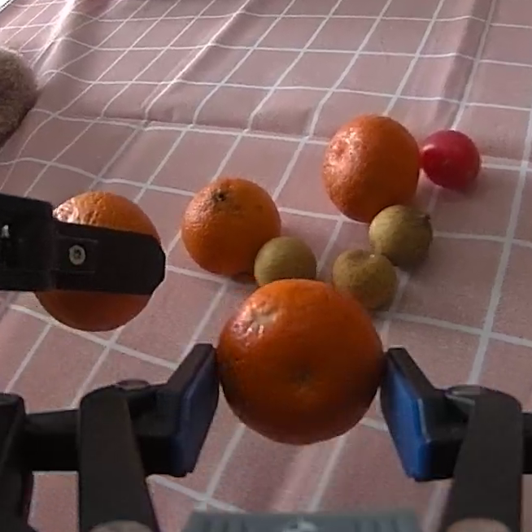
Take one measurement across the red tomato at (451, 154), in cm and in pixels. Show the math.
Real span ≈ 2.8 cm
Opposite edges: (451, 129), (451, 190)
Span in the image = 190 - 129 = 61 px
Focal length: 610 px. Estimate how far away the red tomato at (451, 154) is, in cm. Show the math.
Depth = focal length · real span / span in the image = 610 · 2.8 / 61 = 28.0 cm
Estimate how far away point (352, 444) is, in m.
0.202
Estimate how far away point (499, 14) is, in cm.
37.3
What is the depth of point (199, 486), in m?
0.202
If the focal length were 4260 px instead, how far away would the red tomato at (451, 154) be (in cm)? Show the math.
Depth = focal length · real span / span in the image = 4260 · 2.8 / 61 = 195.5 cm
